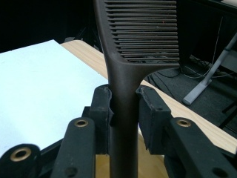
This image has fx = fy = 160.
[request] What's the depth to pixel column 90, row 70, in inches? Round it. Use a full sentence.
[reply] Pixel column 90, row 70 sits 15 in from the camera.
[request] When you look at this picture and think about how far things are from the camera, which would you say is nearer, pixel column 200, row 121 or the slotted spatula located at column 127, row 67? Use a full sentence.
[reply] Of pixel column 200, row 121 and the slotted spatula located at column 127, row 67, the one in front from the camera's view is the slotted spatula located at column 127, row 67.
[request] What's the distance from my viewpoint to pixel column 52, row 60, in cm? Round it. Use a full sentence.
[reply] The range from the camera to pixel column 52, row 60 is 40 cm.
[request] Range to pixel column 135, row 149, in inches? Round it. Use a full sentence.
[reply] The distance between the lens and pixel column 135, row 149 is 4 in.
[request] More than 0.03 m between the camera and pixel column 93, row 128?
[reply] yes
